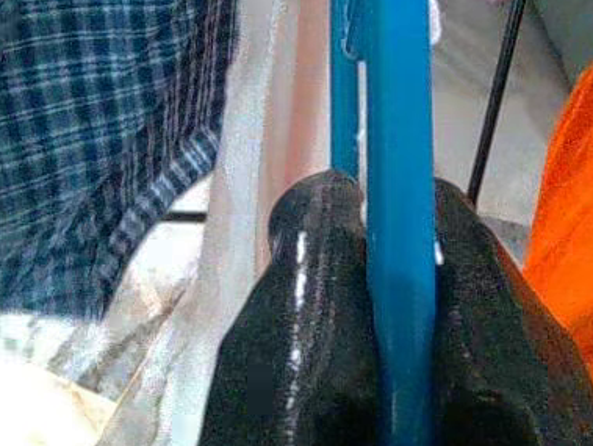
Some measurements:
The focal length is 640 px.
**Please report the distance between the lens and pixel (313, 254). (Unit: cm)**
Depth: 6.9 centimetres.

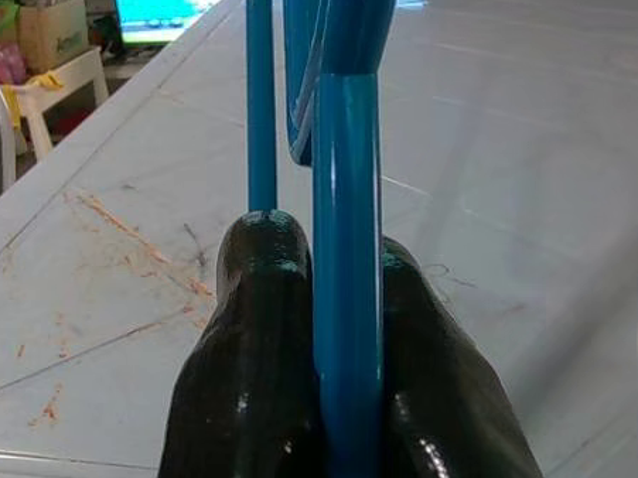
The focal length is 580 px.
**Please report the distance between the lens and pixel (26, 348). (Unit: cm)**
Depth: 22.1 centimetres.

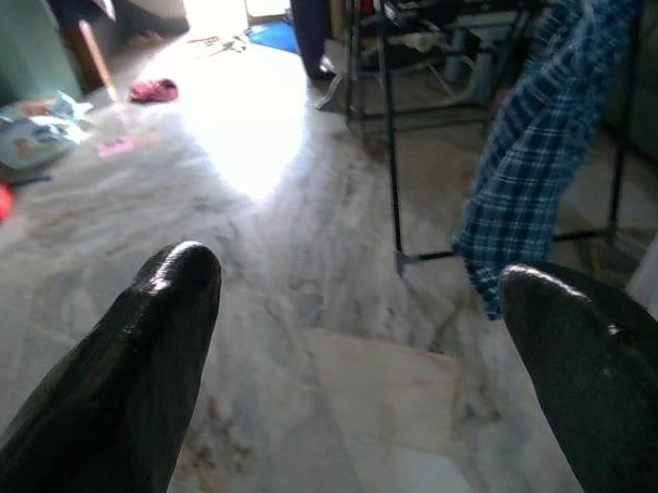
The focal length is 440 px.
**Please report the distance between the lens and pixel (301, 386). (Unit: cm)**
Depth: 88.8 centimetres.

